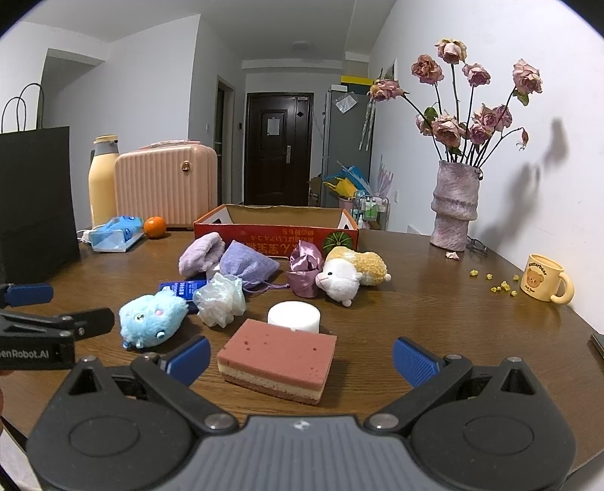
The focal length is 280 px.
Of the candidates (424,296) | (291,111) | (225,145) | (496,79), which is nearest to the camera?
(424,296)

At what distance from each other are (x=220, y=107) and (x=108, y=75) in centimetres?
178.2

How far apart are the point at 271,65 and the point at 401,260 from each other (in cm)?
478.5

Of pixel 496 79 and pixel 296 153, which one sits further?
pixel 296 153

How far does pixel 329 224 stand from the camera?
2.472 ft

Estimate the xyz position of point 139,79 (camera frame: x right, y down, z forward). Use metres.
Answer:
(-1.875, -2.209, 2.240)

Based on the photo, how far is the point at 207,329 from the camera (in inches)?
13.03

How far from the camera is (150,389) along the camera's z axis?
0.068 meters

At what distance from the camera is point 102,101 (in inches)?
90.67

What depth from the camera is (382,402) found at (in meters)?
0.239

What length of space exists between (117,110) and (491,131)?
360.2 centimetres

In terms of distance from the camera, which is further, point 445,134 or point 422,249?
point 422,249

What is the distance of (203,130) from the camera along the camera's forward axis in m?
2.948

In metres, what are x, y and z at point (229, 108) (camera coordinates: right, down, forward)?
(-1.144, -2.555, 3.744)

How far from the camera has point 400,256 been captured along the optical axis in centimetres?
62.8

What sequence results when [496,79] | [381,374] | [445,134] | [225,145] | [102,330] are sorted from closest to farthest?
[102,330]
[381,374]
[445,134]
[496,79]
[225,145]

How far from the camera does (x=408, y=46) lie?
142.4 centimetres

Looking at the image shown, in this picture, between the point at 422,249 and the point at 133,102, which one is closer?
the point at 422,249

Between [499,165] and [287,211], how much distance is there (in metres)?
0.705

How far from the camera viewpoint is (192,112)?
2.550 meters

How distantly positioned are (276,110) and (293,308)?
5.001m

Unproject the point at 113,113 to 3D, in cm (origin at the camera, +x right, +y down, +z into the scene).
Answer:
(-226.0, -190.4, 238.0)

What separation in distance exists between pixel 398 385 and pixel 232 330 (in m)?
0.205
